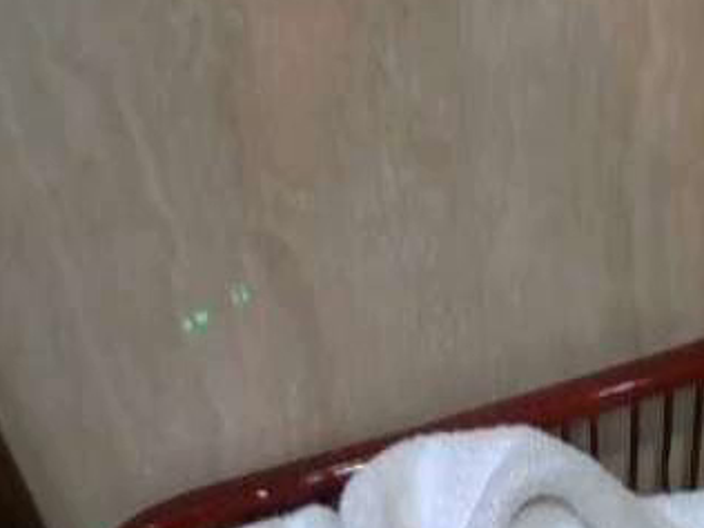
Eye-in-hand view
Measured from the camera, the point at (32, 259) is 315 millimetres away.
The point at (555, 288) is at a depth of 355 millimetres.
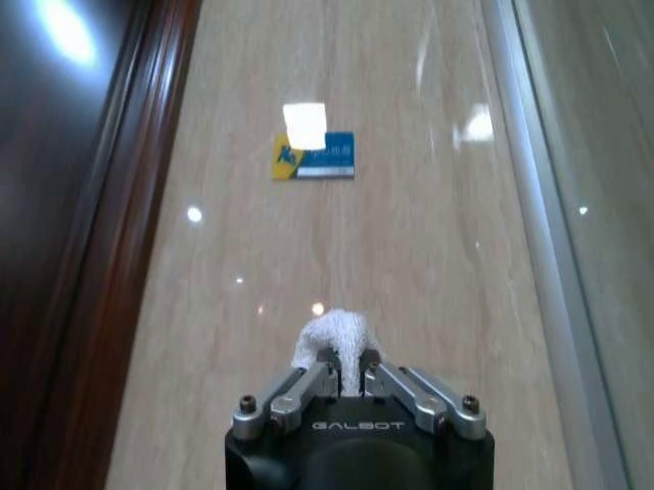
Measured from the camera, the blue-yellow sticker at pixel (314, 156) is 516 millimetres away.
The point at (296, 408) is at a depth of 124 millimetres.
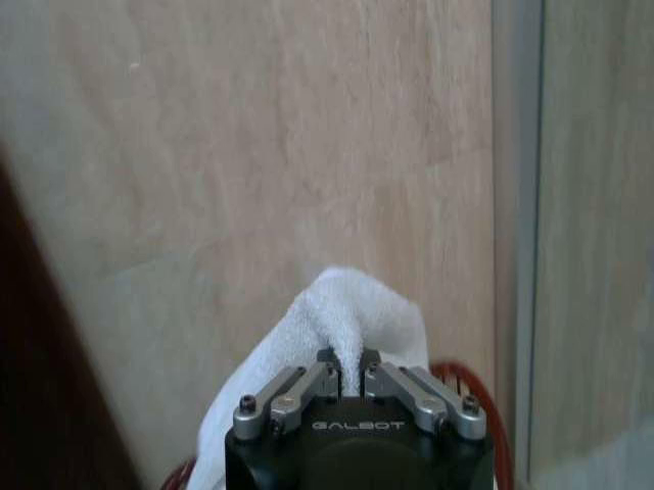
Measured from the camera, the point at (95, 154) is 313 millimetres away.
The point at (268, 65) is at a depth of 328 millimetres.
